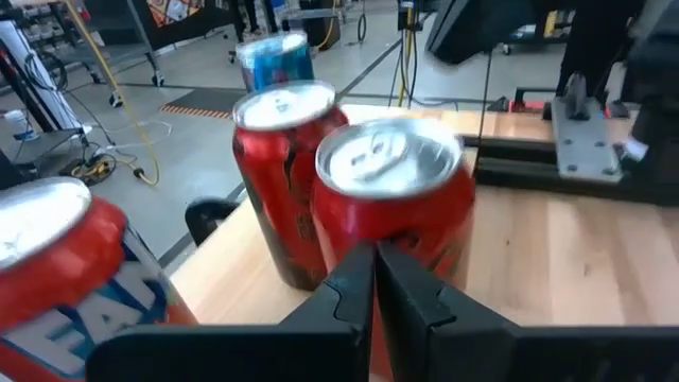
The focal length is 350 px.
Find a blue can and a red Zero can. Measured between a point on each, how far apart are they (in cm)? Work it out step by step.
Blue can: pixel (274, 57), depth: about 23.0 cm
Red Zero can: pixel (286, 116), depth: about 16.7 cm
Difference in the image plane: about 5.7 cm
Depth difference = 23.0 - 16.7 = 6.3 cm
Total distance = sqrt(difference in the image plane^2 + depth difference^2) = sqrt(5.7^2 + 6.3^2) = 8.5 cm
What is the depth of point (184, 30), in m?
5.024
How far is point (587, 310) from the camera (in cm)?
24.3
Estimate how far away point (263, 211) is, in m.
0.190
